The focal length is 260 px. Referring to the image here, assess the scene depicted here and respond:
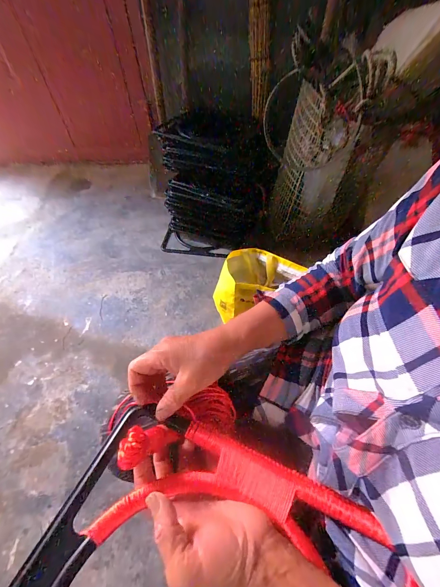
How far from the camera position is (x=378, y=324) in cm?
25.0

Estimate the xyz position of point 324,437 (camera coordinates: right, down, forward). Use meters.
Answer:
(0.114, 0.157, 0.280)

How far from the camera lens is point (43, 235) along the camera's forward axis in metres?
1.18

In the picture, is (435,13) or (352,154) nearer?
(435,13)

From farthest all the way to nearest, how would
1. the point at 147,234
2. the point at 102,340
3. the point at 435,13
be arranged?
the point at 147,234, the point at 102,340, the point at 435,13

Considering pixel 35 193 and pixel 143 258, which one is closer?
pixel 143 258

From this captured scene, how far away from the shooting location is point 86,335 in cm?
85.0

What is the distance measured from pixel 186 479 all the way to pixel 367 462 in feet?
0.58

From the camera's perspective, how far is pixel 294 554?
0.23m

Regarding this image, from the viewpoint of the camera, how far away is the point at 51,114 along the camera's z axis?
1.11 metres

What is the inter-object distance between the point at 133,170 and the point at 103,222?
0.31 metres

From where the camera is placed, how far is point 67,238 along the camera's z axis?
116.9 centimetres

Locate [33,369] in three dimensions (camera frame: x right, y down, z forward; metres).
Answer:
(-0.570, 0.232, 0.781)

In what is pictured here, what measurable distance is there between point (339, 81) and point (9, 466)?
1198 millimetres

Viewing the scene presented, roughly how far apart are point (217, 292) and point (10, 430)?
664 millimetres

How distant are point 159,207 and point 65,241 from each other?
453 millimetres

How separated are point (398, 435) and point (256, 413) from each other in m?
0.17

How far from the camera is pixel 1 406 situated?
71.7 cm

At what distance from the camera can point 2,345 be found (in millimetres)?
882

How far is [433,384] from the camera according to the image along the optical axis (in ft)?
0.64

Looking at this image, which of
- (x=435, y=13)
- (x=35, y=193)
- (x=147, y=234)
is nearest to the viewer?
(x=435, y=13)

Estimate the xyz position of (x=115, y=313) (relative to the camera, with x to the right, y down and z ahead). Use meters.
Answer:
(-0.368, 0.070, 0.900)

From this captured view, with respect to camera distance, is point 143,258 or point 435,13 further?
point 143,258
